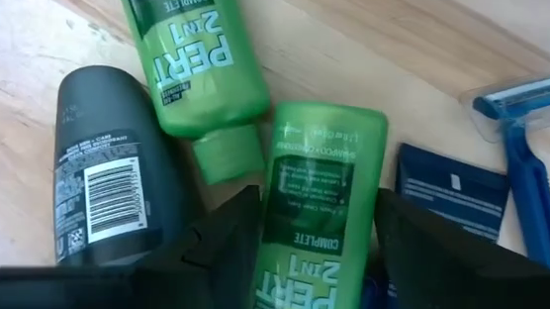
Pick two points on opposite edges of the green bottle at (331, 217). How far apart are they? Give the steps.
Physical size ≈ 3.3 cm
Edges: (266, 208), (371, 224)
Apparent size = √((371 − 266)² + (224 − 208)²) = 106 px
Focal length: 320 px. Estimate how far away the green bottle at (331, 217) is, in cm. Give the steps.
Distance = focal length × physical size ÷ apparent size = 320 × 3.3 ÷ 106 = 10.0 cm
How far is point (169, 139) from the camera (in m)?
0.109
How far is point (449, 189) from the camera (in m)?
0.115
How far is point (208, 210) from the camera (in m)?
0.119
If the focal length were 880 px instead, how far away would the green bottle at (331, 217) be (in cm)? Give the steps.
Distance = focal length × physical size ÷ apparent size = 880 × 3.3 ÷ 106 = 27.4 cm
